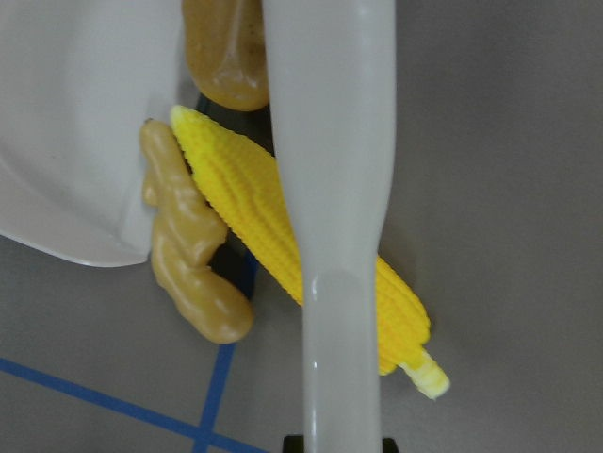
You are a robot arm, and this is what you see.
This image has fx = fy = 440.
Query: Depth difference? pixel (x=26, y=402) vs. pixel (x=40, y=109). (Unit: cm)
Result: 4.9 cm
Query: Give me the range from the camera to pixel (x=38, y=323). (Unit: cm)
Result: 30.4 cm
Query: Estimate the camera's range to pixel (x=40, y=105). (Unit: cm)
Result: 26.9 cm
Query: please estimate depth for pixel (x=15, y=109)
(Unit: cm)
Result: 27.2 cm
Query: Along the viewing direction, how far away is pixel (x=148, y=424) in cm?
Result: 30.9 cm
Query: So how far is pixel (x=40, y=109) from pixel (x=40, y=105) in cm?
Result: 0.3 cm
